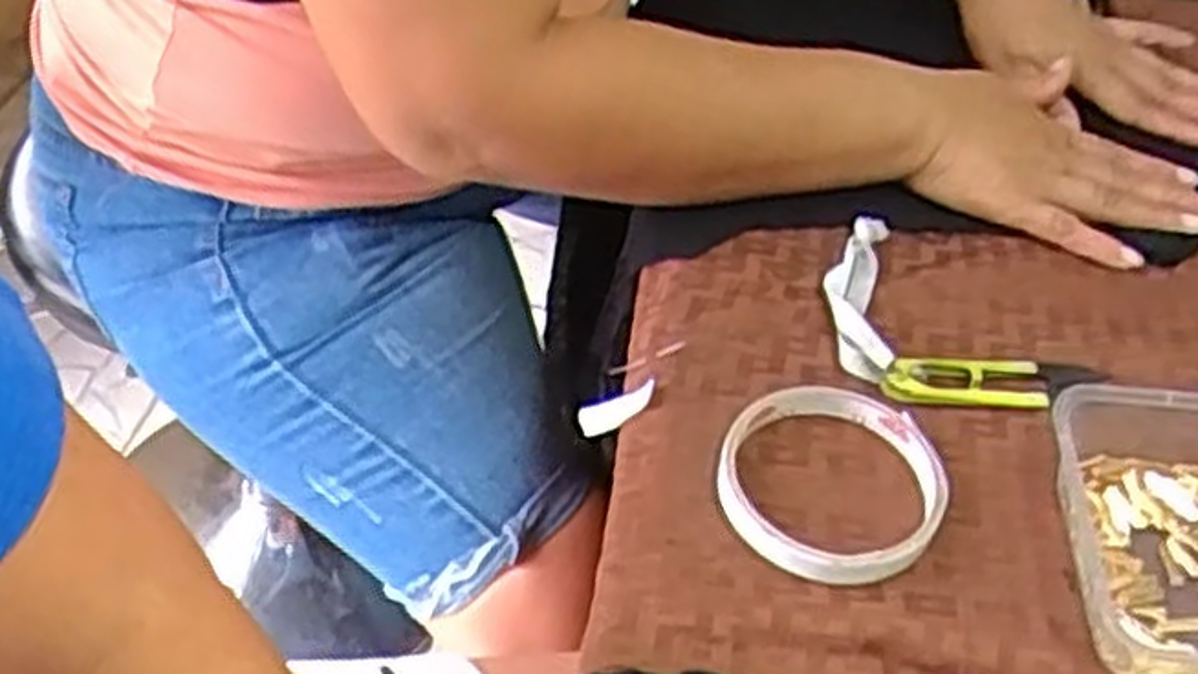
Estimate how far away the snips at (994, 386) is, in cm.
52.9
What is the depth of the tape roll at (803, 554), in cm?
48.4
